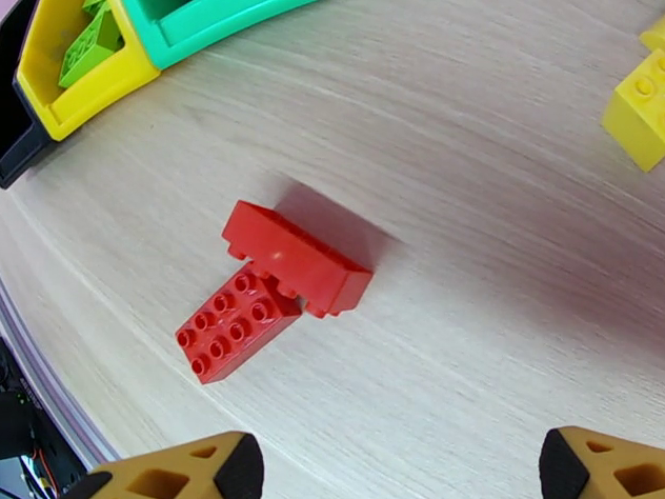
**If a gripper meant to grasp the leftmost of the yellow lego near (657, 103) or the green brick near (98, 41) in the image slipped onto the other one, which did it end up grasping?
A) the yellow lego
B) the green brick**
A

**Is the green brick near (98, 41) closer to the image's left edge than to its right edge?
A) no
B) yes**
B

